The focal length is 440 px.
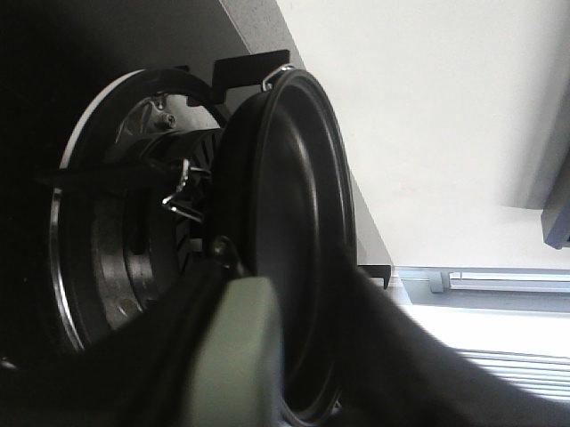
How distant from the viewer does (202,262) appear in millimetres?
113

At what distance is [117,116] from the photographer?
0.201m

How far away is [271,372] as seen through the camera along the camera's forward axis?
0.267 feet

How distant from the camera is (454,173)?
705 millimetres

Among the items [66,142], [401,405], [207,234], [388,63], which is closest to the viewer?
[401,405]

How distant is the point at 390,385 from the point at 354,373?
16 millimetres

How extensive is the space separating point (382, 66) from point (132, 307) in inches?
15.31

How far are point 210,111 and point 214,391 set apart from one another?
0.221m

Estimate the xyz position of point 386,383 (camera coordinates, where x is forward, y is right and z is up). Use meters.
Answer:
(0.076, 0.018, -0.033)

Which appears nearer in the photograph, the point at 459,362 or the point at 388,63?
the point at 459,362

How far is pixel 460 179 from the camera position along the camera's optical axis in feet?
2.358

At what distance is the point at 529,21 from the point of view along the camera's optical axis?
0.414m

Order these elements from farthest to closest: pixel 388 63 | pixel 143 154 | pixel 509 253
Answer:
pixel 509 253 → pixel 388 63 → pixel 143 154

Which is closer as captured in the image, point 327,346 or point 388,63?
point 327,346

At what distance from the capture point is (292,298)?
0.258 metres

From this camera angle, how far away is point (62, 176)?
150mm

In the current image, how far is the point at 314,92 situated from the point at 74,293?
6.14 inches

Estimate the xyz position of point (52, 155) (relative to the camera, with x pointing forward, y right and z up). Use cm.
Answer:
(18.2, -9.7, 1.6)

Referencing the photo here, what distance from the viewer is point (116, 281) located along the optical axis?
7.74 inches

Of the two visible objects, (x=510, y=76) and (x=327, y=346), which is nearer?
(x=327, y=346)

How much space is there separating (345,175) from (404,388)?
0.221 meters

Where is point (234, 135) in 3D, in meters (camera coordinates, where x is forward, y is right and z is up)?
(0.173, -0.020, 0.023)
